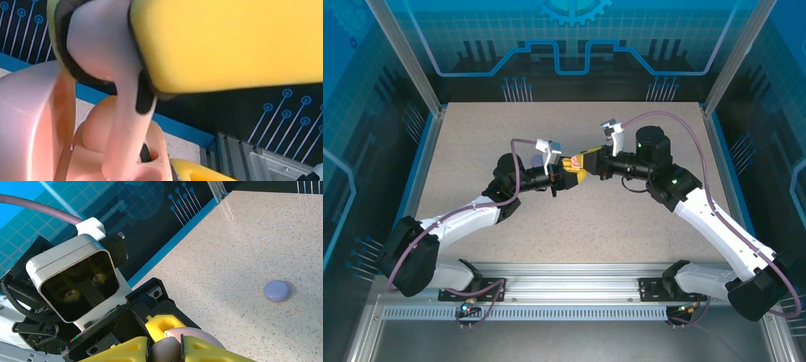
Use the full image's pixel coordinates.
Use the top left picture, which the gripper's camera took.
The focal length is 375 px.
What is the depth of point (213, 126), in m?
0.725
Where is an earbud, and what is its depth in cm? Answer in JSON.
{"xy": [104, 41], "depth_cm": 5.9}
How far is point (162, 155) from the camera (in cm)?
7.5
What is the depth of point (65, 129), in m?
0.076
